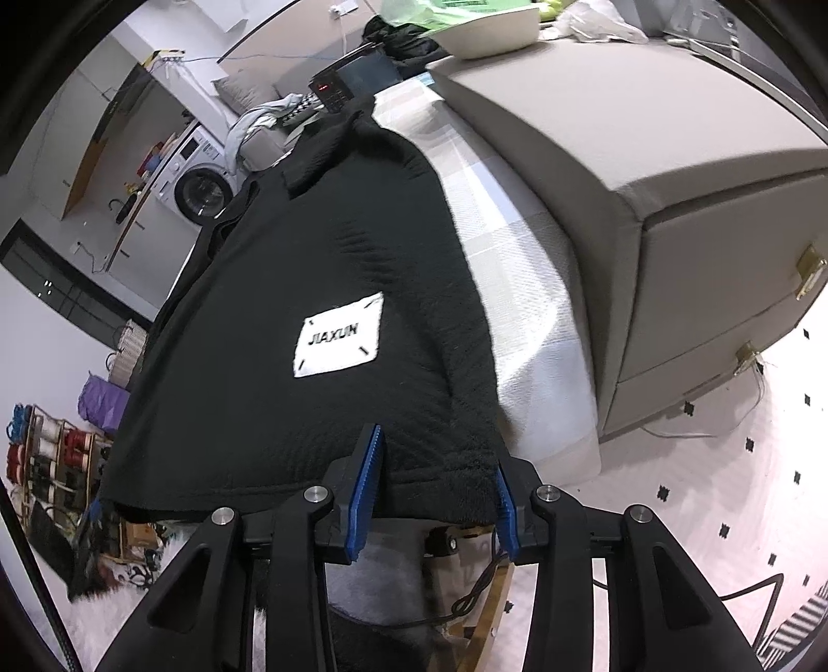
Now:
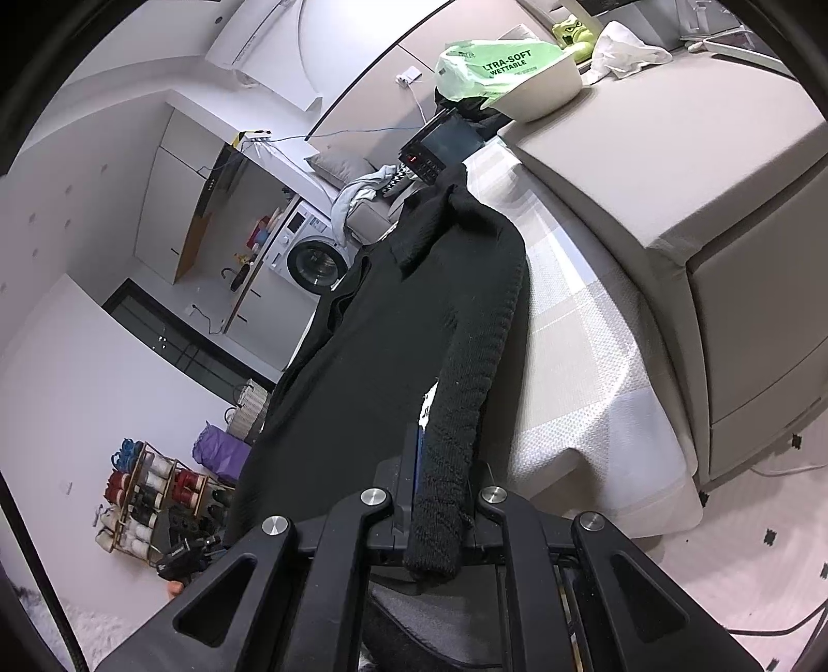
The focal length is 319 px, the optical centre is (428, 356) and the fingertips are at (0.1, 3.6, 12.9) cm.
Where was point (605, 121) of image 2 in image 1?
[559, 73]
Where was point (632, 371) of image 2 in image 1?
[561, 320]
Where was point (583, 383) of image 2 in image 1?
[505, 328]
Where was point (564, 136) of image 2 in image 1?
[508, 78]
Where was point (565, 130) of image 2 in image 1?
[509, 73]
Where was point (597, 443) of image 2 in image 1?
[519, 395]
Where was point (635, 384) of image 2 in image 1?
[563, 334]
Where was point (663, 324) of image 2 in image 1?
[596, 275]
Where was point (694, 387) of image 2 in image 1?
[612, 345]
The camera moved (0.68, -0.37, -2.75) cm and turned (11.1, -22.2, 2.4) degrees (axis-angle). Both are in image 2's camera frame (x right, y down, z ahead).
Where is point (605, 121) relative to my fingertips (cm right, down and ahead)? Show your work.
Same point in image 1: (559, 73)
Lens distortion: too large to triangulate
Depth by eye ≈ 15.4 cm
Right of the camera ≈ 12.7 cm
Down from the camera ≈ -16.8 cm
Offset = (right, down, depth) - fingertips = (12.7, -16.8, 15.4) - (0.1, 3.6, 12.9) = (12.6, -20.4, 2.5) cm
Between the fingers? no
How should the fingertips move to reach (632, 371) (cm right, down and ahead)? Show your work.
Same point in image 1: (561, 320)
Lens distortion: too large to triangulate
Depth by eye ≈ 12.6 cm
Right of the camera ≈ 9.5 cm
Down from the camera ≈ 0.7 cm
Offset = (right, down, depth) - fingertips = (9.5, 0.7, 12.6) - (0.1, 3.6, 12.9) = (9.4, -2.9, -0.3) cm
Between the fingers? no
